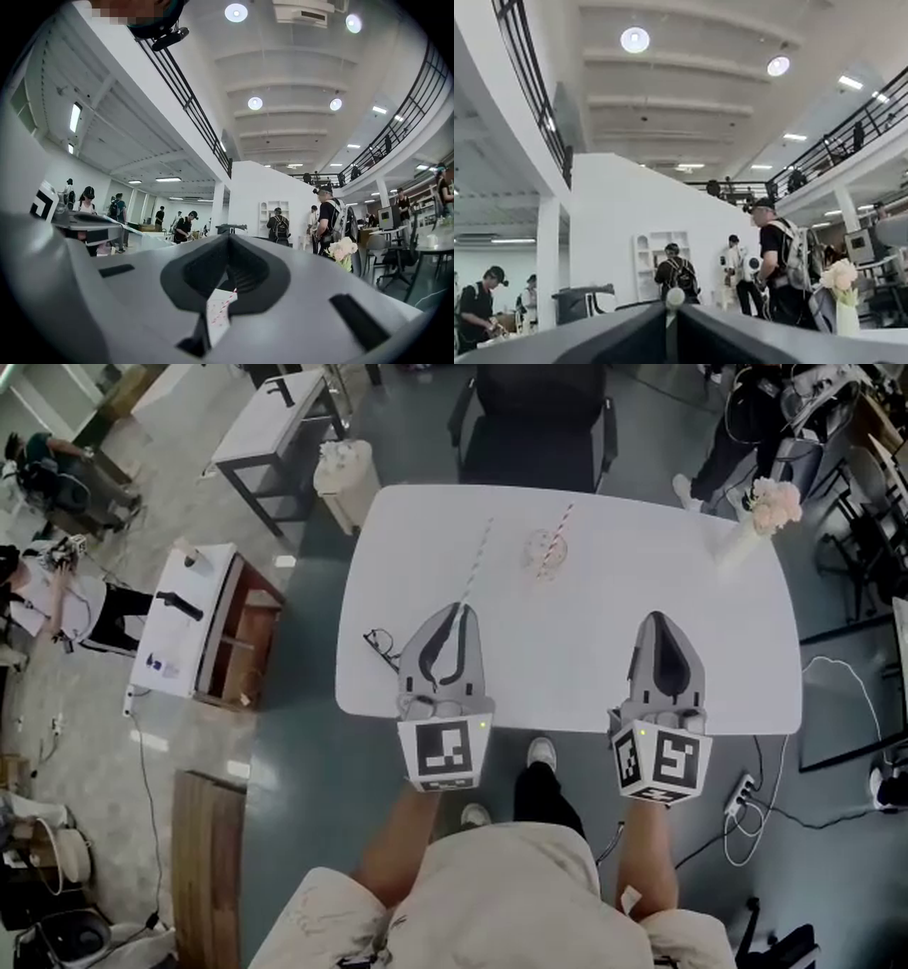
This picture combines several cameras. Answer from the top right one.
Q: Give me the range from the camera to the point at (716,132).
A: about 8.96 m
Q: Give me the range from the camera to the point at (858,184).
A: about 4.99 m
Q: Give me the range from the camera to the point at (545,159).
A: about 2.64 m
Q: Give me the range from the camera to the point at (606,138).
A: about 8.13 m
